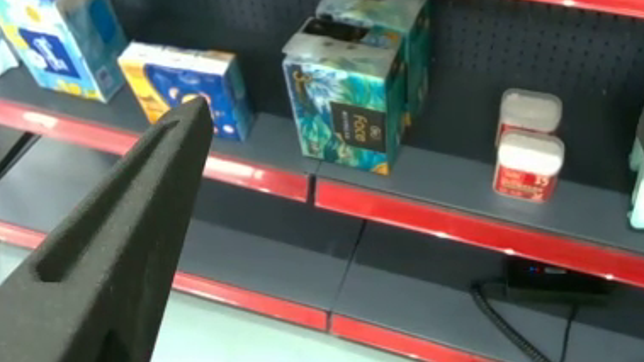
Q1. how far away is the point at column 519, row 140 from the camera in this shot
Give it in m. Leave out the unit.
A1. 0.690

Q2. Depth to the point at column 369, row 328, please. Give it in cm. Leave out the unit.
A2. 99.7

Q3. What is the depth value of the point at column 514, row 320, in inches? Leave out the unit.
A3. 38.6

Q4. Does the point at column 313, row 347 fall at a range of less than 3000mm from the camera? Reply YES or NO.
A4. YES

